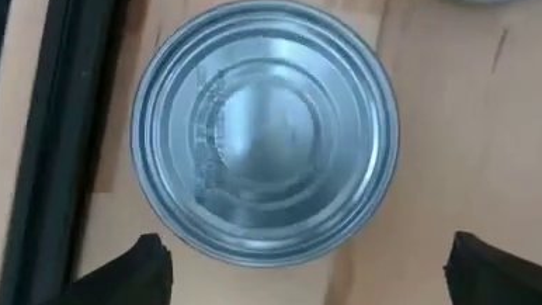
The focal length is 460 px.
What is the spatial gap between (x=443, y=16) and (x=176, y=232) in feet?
0.412

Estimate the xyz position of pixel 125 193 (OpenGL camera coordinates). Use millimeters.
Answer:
(-57, -16, -176)

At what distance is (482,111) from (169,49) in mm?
116

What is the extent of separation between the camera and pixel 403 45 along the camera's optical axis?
0.571ft

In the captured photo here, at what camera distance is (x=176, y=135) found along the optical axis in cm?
14.2

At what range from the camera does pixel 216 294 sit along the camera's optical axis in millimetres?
174

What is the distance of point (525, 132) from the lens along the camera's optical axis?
0.560 feet

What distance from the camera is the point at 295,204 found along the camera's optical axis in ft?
0.462

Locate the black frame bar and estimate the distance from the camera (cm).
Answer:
[82, 106], 16.5 cm

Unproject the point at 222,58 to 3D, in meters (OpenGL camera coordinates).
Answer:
(-0.015, 0.029, -0.142)

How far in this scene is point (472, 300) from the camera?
9.2 cm

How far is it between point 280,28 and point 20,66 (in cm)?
10.2

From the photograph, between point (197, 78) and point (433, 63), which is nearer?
point (197, 78)

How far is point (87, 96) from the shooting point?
0.544 feet

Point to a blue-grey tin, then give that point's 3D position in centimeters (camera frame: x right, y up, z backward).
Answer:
(264, 131), at (-0.2, 0.6, -14.3)

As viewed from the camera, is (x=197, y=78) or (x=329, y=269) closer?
(x=197, y=78)

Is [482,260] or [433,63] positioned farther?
[433,63]

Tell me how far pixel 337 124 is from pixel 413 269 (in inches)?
2.71

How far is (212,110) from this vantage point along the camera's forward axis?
14.3cm
